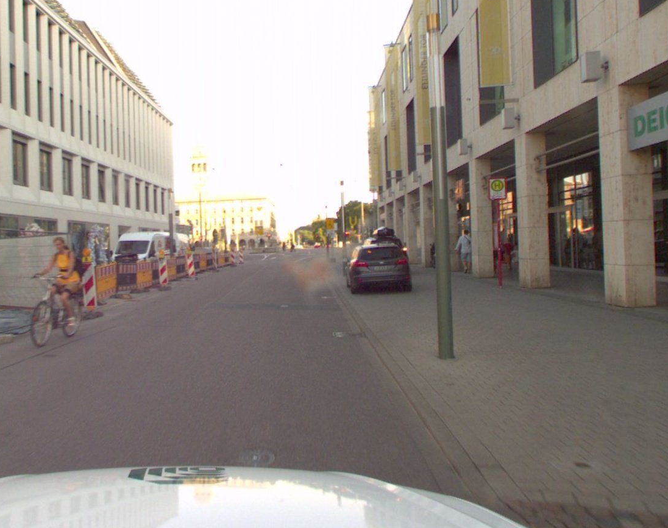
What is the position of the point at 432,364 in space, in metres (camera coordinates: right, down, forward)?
(1.07, 1.21, 7.98)

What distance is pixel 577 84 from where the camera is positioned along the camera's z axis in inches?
593

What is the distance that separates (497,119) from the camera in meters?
20.7

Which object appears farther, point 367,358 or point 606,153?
point 606,153

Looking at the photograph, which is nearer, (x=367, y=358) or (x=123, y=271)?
(x=367, y=358)

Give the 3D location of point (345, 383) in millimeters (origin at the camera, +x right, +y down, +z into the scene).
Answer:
(36, 1319, 6993)

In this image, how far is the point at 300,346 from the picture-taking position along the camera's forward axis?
9.35m

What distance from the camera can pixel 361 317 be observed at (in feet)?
42.4

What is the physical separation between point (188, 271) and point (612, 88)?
70.3 ft

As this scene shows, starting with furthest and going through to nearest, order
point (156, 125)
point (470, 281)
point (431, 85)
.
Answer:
1. point (156, 125)
2. point (470, 281)
3. point (431, 85)

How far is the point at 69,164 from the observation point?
2871 cm

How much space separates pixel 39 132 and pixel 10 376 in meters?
21.8

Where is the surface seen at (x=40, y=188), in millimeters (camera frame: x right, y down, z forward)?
(-13276, -3361, 24362)

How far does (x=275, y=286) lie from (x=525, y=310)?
10.6 metres

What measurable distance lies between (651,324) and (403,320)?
371 centimetres

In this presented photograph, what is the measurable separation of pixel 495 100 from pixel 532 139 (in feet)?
4.80

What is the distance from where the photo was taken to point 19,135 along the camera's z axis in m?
22.6

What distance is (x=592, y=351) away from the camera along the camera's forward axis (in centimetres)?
877

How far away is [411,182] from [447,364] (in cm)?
2984

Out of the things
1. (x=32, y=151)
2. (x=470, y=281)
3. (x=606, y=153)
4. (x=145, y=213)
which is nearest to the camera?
(x=606, y=153)

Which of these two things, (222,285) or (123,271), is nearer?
(123,271)

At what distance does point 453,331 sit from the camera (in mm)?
10572

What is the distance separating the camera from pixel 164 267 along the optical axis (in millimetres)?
21693
